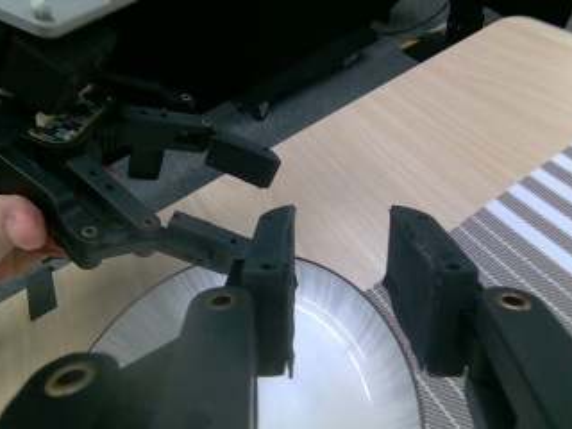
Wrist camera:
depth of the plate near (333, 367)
Depth: 21.6 cm.

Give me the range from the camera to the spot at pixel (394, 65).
It's roughly 140.9 cm from the lens.

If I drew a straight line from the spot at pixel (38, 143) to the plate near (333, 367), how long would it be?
About 18.1 cm, straight-line.

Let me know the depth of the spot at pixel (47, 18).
Around 15.0 cm.

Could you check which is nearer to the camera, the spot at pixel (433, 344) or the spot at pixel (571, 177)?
The spot at pixel (433, 344), by the look of it.

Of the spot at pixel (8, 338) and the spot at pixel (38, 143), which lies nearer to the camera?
The spot at pixel (38, 143) sits closer.

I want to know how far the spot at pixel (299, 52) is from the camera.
It's roughly 132.2 cm from the lens.

